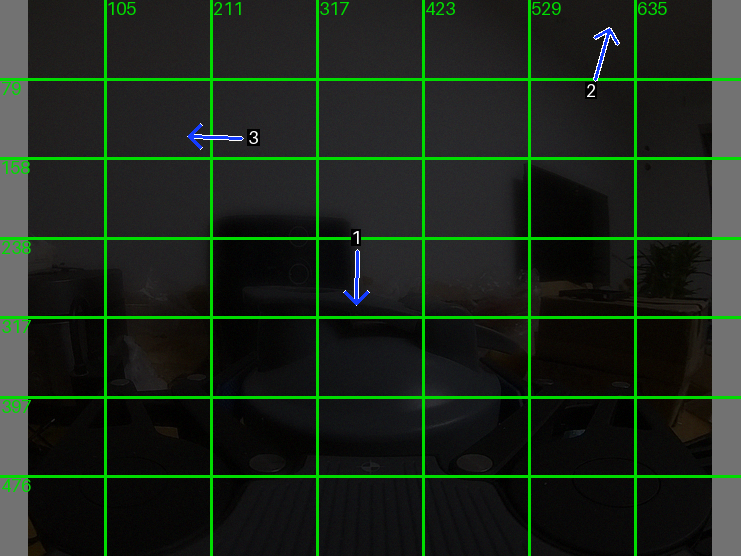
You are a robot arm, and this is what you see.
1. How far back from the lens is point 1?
10.0 centimeters.
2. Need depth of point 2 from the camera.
132.2 centimeters.
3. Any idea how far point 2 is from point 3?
228.8 centimeters.
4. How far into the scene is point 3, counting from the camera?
80.5 centimeters.
